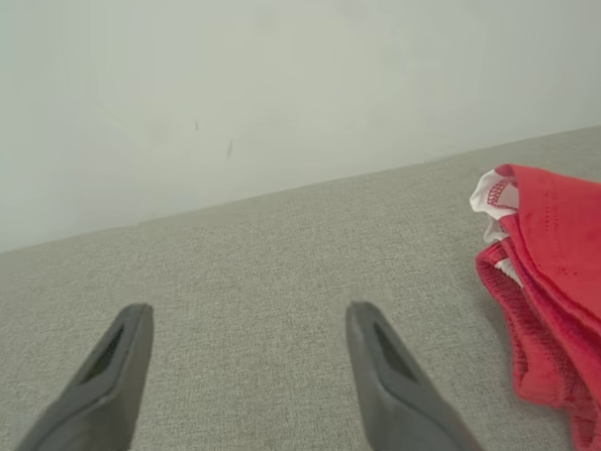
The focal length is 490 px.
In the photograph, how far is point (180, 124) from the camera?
0.567 metres

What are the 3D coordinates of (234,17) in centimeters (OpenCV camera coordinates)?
(-7.0, -21.7, 51.9)

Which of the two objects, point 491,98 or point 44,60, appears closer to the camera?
point 44,60

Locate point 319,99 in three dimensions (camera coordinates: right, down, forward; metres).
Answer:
(0.020, -0.142, 0.567)

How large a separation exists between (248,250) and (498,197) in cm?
17.9

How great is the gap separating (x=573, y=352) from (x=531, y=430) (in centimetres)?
4.2

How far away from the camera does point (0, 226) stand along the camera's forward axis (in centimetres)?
61.0

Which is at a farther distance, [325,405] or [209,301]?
[209,301]

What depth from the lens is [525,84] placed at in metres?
0.577

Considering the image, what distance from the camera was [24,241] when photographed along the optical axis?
0.623 m

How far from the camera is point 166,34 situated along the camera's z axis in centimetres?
52.1

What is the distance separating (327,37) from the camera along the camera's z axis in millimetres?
536

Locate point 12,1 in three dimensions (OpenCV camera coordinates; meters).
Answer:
(-0.297, -0.232, 0.491)

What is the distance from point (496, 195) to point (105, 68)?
0.455m

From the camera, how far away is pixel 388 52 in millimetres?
549

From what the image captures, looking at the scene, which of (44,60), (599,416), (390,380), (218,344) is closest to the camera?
(390,380)

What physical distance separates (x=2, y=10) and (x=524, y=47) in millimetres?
557

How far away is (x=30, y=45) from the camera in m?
0.512

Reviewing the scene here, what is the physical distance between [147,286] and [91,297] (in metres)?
0.041

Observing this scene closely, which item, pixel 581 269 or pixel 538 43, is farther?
pixel 538 43

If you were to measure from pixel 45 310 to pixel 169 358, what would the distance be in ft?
0.411

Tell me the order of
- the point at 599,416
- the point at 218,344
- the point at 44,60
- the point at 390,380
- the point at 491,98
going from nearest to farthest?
the point at 390,380 < the point at 599,416 < the point at 218,344 < the point at 44,60 < the point at 491,98

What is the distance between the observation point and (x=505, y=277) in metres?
0.234
